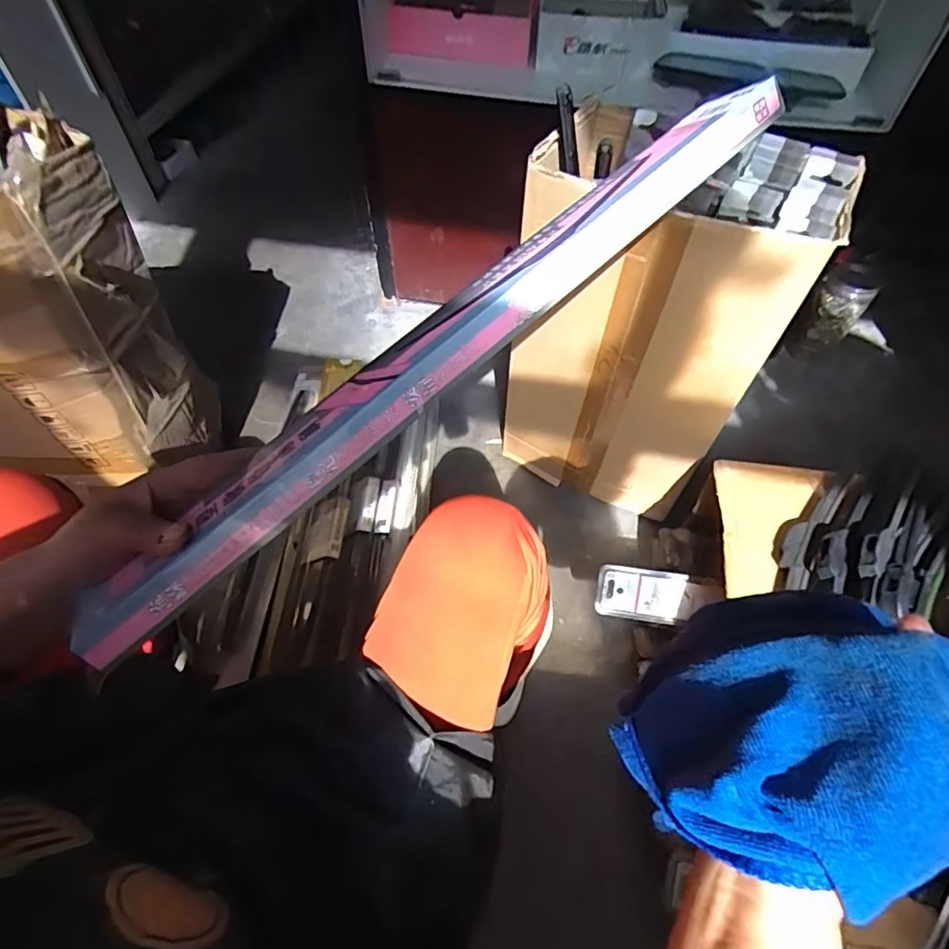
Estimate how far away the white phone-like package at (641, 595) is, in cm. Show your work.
Edge pixels: (596, 587), (685, 599)
Actual size ≈ 13.0 cm
Size in the image = √((685 − 596)² + (599 − 587)²) = 90 px
Focal length ≈ 530 px
Depth = focal length × actual size ÷ size in the image = 530 × 13.0 ÷ 90 = 76.6 cm
